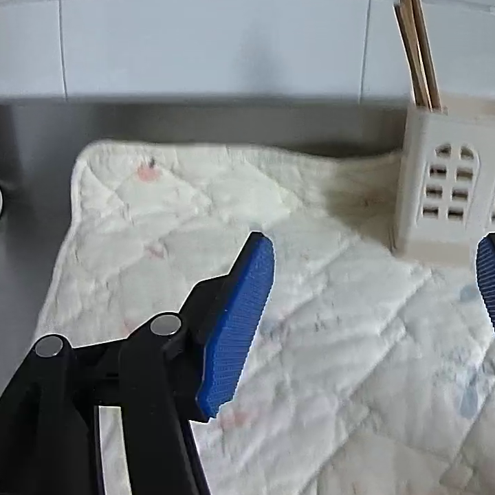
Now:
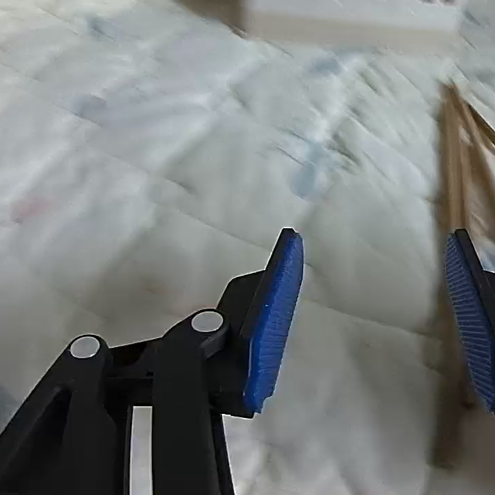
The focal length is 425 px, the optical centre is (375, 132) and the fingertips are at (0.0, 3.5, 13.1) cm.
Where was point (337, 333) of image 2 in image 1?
out of view
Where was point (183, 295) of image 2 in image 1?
out of view
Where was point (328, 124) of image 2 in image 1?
[484, 351]
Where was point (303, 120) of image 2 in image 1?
[463, 348]
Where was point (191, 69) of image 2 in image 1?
[362, 296]
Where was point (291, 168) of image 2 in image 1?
[457, 393]
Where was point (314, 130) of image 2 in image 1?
[473, 357]
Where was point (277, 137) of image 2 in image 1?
[443, 364]
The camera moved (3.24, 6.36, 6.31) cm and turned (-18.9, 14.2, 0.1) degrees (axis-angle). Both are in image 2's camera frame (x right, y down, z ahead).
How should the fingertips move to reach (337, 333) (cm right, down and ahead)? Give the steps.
In image 1: out of view, so can't triangulate
Depth by eye: about 15.4 cm
Right of the camera: about -1.5 cm
Down from the camera: about 7.9 cm
Offset = (right, down, depth) - fingertips = (-1.5, 7.9, 15.4) - (0.0, 3.5, 13.1) = (-1.5, 4.4, 2.3) cm
Between the fingers? no
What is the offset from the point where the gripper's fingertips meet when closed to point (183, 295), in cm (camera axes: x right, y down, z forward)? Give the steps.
In image 1: out of view, so can't triangulate
Depth by eye: about 14.8 cm
Right of the camera: about -7.7 cm
Down from the camera: about 6.5 cm
Offset = (right, down, depth) - fingertips = (-7.7, 6.5, 14.8) - (0.0, 3.5, 13.1) = (-7.7, 3.0, 1.7) cm
Between the fingers? no
